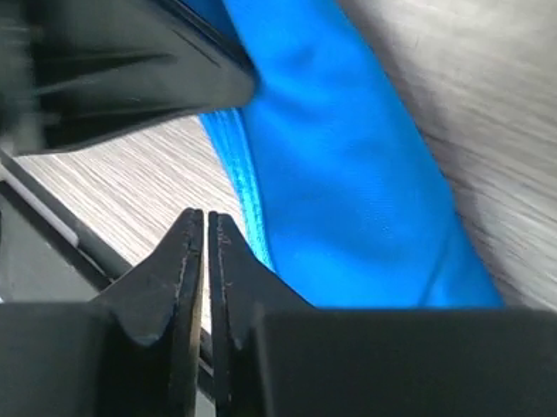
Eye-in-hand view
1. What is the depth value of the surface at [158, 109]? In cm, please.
The camera is 18 centimetres from the surface at [158, 109].
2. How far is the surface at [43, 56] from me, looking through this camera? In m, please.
It's about 0.16 metres away.
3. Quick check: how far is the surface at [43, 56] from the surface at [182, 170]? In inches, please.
Around 4 inches.
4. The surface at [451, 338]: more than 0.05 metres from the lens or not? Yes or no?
No
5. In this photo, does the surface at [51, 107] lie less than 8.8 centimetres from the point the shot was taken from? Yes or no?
No
